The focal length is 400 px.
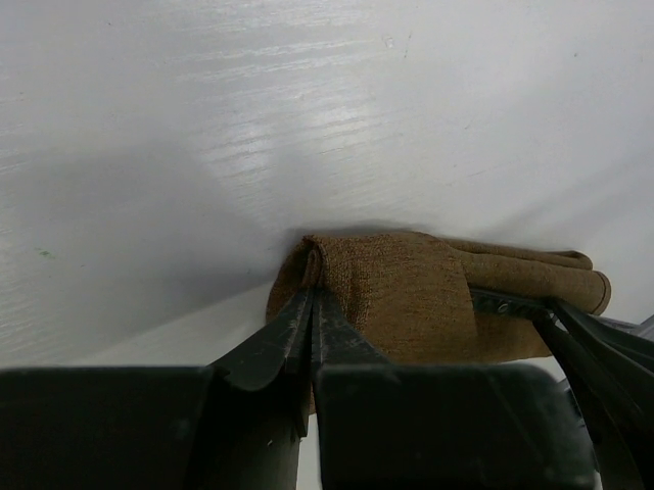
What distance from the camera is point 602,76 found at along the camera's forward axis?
0.200 meters

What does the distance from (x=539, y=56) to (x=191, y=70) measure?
14.6 centimetres

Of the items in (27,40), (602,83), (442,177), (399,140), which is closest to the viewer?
(27,40)

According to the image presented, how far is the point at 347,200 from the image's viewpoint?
6.12 inches

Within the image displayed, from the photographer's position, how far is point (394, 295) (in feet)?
0.545

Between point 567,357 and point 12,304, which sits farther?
point 567,357

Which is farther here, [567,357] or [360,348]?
[567,357]

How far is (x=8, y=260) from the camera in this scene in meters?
0.105

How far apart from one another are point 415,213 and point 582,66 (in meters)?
0.110

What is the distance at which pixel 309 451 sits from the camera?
6.3 centimetres

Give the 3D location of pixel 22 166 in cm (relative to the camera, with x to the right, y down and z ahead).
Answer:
(-7.5, -2.1, 9.7)

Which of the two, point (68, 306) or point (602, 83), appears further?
point (602, 83)

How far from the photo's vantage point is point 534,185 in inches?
8.60

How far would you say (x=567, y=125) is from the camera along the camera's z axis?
0.206 meters

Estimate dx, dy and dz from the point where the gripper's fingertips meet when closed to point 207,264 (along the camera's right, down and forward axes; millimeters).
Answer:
(-36, -11, -12)

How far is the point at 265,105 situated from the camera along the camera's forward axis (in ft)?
0.394

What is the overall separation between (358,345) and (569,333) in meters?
0.188

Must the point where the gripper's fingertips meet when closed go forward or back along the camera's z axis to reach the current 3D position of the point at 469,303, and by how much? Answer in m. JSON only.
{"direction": "forward", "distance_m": 0.044}

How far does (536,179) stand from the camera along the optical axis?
217 mm

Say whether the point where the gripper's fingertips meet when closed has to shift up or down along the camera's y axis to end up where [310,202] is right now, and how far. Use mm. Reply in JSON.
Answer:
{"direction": "up", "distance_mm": 34}

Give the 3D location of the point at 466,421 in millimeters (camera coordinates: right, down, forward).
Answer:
(11, 13, 31)

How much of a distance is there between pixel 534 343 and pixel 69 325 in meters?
0.268

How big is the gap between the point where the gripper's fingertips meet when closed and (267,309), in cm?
2.4

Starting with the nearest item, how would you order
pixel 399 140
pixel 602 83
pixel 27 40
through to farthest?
pixel 27 40 < pixel 399 140 < pixel 602 83

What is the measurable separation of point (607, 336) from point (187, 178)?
22.4 cm

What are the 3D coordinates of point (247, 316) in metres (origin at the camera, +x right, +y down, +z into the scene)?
(-0.033, 0.026, 0.159)
